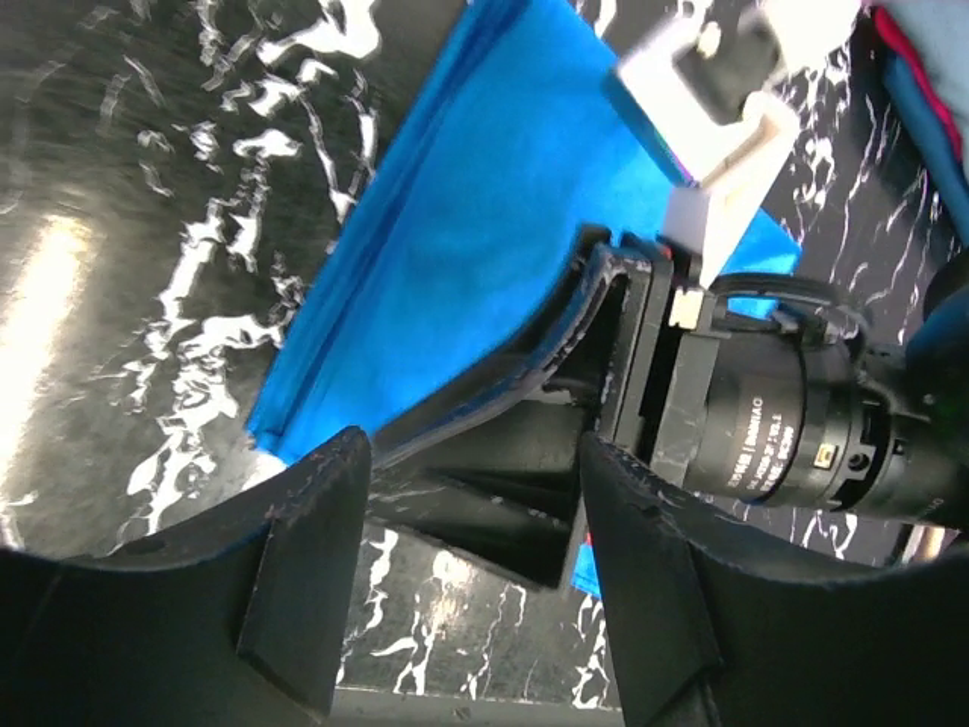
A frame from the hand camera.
Q1. How far off are the gripper fingertips from the cloth at (512, 152) (inches)? Tell me briefly.
A1. The cloth at (512, 152) lies roughly 7 in from the fingertips.

